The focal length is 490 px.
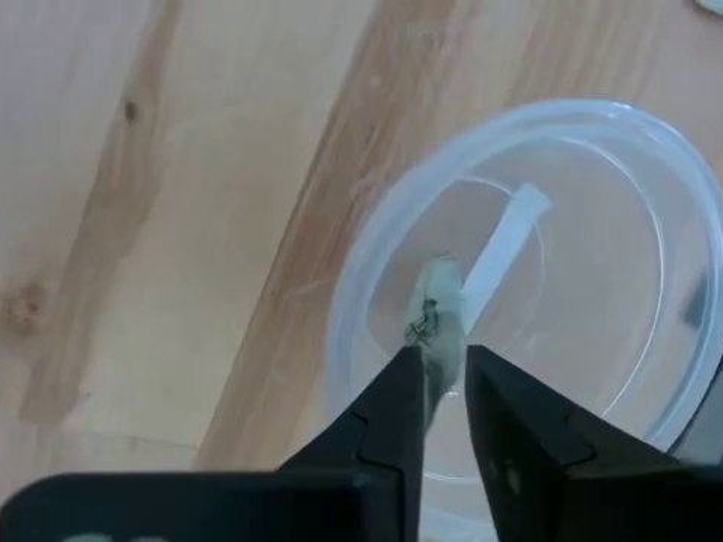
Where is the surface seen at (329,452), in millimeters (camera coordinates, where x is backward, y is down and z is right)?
(-62, 23, -4)

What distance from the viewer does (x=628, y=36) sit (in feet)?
0.481

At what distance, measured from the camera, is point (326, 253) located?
0.138 metres

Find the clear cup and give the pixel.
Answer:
(573, 166)

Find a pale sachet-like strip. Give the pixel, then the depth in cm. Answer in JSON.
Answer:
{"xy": [500, 252], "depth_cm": 15.1}

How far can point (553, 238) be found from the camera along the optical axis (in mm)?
158

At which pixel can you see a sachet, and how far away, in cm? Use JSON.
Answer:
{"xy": [436, 313], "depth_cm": 11.5}

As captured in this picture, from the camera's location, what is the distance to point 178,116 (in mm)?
119

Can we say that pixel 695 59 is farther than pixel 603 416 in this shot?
No

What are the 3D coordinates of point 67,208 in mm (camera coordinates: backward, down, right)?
(-117, -14, -68)

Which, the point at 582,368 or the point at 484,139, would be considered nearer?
the point at 484,139

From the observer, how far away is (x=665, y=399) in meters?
0.195

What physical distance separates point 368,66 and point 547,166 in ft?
0.211

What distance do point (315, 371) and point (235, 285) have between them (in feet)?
0.115

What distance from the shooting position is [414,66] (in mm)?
131

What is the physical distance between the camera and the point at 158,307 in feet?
0.423

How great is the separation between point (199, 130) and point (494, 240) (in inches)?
3.47

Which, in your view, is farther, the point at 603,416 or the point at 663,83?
the point at 603,416

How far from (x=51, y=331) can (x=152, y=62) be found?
0.069 meters

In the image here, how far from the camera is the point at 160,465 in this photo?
0.460 ft
